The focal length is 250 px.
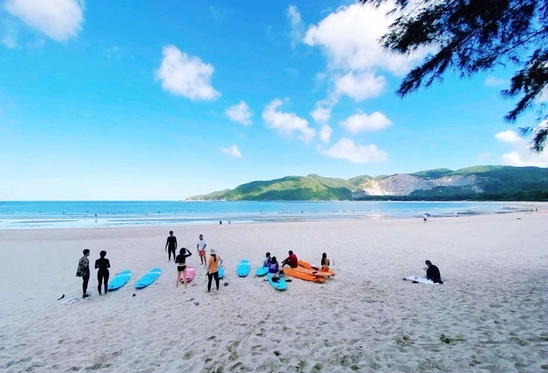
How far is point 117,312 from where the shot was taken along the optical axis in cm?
679

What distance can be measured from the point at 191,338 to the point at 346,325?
3459mm

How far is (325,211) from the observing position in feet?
230

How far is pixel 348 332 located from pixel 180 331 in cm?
376

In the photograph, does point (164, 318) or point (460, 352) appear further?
point (164, 318)

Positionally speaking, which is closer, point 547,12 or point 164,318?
point 547,12

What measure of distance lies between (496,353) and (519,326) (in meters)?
1.56

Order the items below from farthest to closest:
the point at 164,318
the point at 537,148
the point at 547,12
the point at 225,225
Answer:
the point at 225,225 > the point at 164,318 > the point at 537,148 > the point at 547,12

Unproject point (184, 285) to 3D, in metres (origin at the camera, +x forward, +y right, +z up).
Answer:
(9.04, -3.25, -3.59)

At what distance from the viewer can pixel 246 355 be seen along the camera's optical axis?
4648 mm

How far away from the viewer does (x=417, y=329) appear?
5.44 metres

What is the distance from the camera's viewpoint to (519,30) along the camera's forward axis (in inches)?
165

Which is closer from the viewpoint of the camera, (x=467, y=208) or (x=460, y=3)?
(x=460, y=3)

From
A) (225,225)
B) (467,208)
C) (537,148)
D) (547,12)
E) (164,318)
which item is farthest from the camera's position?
(467,208)

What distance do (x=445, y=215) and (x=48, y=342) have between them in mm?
54271

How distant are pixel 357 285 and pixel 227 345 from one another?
5377 millimetres

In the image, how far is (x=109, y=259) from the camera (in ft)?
44.3

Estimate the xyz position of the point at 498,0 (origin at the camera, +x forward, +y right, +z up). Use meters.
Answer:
(3.78, 3.40, 2.82)

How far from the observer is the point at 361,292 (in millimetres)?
8016

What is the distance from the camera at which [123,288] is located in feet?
28.9

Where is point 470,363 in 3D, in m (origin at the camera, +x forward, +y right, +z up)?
(4.15, 3.27, -2.94)

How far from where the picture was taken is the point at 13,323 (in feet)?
20.3

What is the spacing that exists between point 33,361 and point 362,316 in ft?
22.4
